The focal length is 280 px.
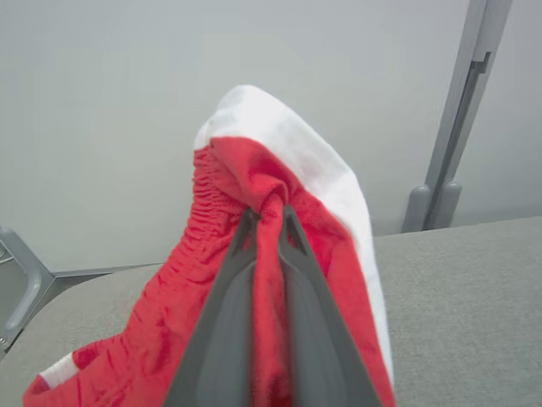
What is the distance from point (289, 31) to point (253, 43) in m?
0.06

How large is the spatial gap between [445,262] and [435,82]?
0.34 metres

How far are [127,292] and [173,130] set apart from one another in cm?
30.3

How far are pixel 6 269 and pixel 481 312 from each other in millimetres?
1247

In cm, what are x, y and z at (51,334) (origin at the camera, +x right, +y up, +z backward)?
(-23.2, -13.8, -29.4)

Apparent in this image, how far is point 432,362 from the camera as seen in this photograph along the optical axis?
0.695 ft

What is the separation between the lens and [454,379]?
0.20 m

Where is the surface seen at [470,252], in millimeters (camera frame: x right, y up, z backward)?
(215, -52, -295)

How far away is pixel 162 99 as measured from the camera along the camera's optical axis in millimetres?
479

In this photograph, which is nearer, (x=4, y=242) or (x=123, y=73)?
(x=123, y=73)

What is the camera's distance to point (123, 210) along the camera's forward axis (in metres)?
0.63

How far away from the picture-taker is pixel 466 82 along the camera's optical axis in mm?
469

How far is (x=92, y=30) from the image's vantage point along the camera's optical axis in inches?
16.24

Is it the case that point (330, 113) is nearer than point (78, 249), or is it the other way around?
point (330, 113)

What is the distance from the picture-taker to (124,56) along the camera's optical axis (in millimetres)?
437

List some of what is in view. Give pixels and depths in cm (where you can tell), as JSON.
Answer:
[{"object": "red shorts", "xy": [179, 295]}, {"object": "frame leg", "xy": [34, 292], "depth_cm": 73.3}]

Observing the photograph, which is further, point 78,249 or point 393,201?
point 78,249

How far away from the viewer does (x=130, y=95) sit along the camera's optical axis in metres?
0.47
